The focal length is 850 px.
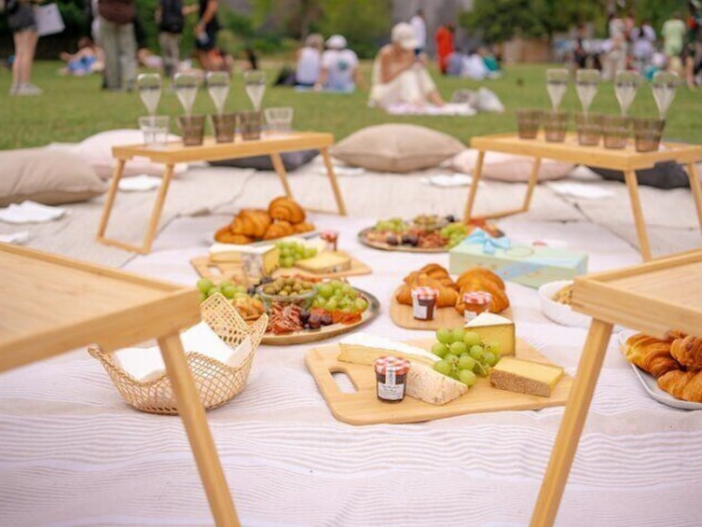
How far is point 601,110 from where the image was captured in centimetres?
1068

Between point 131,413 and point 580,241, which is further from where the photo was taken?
point 580,241

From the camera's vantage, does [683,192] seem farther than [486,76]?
No

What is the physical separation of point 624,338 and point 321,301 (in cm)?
104

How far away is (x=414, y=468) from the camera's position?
201 centimetres

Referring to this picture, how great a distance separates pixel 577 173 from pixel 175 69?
842cm

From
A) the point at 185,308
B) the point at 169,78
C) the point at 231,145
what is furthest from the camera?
the point at 169,78

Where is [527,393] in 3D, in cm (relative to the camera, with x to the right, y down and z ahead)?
(49, 36, 237)

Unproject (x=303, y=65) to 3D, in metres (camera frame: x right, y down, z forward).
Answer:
(-0.78, -3.25, 14.00)

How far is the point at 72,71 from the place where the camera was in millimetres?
17047

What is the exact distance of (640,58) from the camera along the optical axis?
18384 mm

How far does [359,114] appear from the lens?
10132 millimetres

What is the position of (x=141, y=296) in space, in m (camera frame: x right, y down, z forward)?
(-0.35, 0.05, 1.42)

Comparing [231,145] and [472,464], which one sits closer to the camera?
[472,464]

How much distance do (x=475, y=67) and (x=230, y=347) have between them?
672 inches

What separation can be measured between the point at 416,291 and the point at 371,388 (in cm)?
71

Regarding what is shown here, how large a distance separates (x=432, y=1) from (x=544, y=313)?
34837 millimetres

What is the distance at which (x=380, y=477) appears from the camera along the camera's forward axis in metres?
1.98

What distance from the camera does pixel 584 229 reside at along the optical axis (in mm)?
4651

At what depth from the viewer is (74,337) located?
1.26 m

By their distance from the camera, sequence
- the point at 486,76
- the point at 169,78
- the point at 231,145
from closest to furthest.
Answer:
the point at 231,145
the point at 169,78
the point at 486,76

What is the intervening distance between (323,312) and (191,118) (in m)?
1.61

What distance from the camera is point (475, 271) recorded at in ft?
10.7
